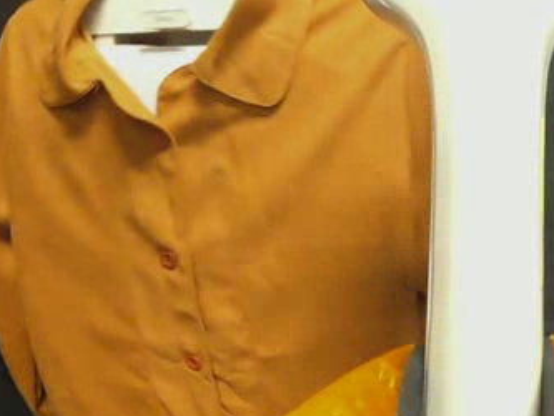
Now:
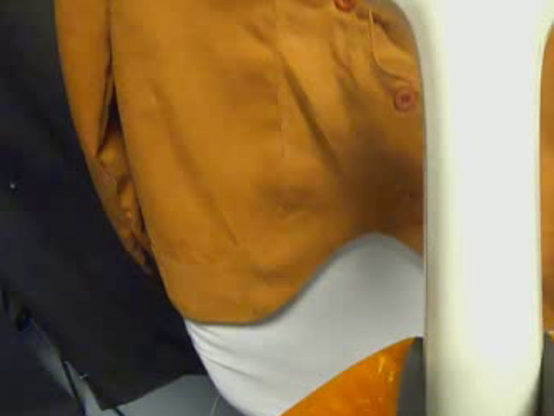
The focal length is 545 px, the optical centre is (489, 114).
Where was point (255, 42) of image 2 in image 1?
[130, 384]
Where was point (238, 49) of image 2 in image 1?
[119, 386]
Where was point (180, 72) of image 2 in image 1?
[80, 392]
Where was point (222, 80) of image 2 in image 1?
[111, 406]
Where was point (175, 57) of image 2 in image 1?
[75, 380]
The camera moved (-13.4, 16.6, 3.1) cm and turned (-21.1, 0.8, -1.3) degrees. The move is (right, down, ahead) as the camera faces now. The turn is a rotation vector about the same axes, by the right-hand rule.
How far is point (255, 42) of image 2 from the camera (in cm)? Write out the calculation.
Match in image 1: (130, 384)
Lens distortion: too large to triangulate
Depth ≈ 33.4 cm
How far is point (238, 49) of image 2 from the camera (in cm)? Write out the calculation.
Match in image 1: (119, 386)
Lens distortion: too large to triangulate
Depth ≈ 33.3 cm
